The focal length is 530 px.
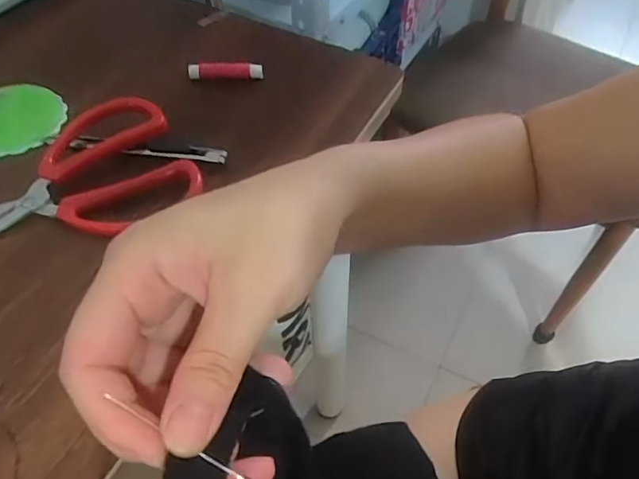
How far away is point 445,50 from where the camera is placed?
100.9 centimetres

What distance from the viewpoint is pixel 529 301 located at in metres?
1.027

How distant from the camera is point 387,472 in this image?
384mm

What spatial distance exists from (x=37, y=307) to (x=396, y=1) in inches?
29.13

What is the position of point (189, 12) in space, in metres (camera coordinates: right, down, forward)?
(-0.114, -0.203, 0.489)

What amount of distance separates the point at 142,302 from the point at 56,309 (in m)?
0.158

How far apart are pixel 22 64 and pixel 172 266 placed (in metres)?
0.378

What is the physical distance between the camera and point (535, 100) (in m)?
1.175

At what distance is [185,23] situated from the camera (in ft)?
1.554

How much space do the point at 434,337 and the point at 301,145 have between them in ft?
2.287

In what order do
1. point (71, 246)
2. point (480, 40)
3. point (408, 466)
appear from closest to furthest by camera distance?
1. point (71, 246)
2. point (408, 466)
3. point (480, 40)

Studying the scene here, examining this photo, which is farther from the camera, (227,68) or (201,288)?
(227,68)

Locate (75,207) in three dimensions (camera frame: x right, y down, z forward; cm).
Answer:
(-14.8, -2.0, 34.1)

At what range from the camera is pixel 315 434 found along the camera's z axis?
3.024 ft

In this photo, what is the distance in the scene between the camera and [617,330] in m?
0.950

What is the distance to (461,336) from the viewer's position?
1.042 m

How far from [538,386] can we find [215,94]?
1.245 ft

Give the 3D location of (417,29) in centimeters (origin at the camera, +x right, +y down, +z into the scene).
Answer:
(19.9, -42.1, 104.8)

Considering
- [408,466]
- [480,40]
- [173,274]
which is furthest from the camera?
[480,40]

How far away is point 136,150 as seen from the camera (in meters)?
0.379

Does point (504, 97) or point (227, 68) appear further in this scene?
point (504, 97)

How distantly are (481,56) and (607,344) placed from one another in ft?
2.021

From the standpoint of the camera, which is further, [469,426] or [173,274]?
[469,426]
